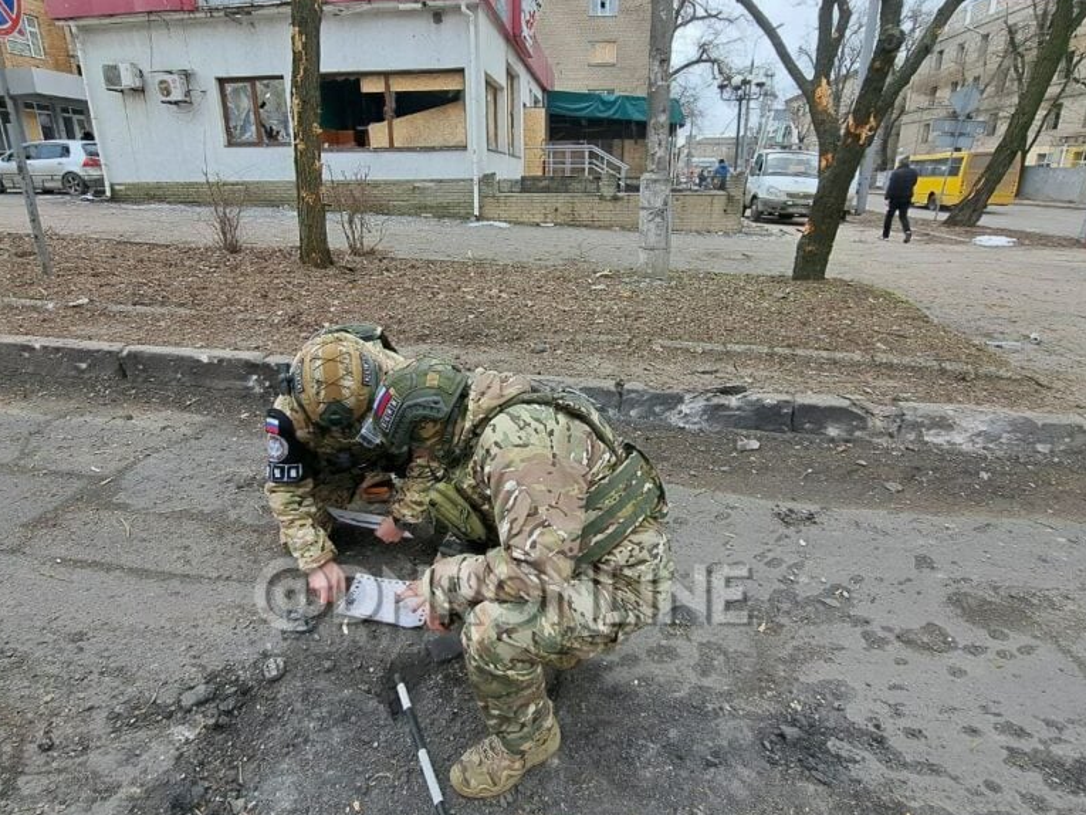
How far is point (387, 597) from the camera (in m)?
2.105
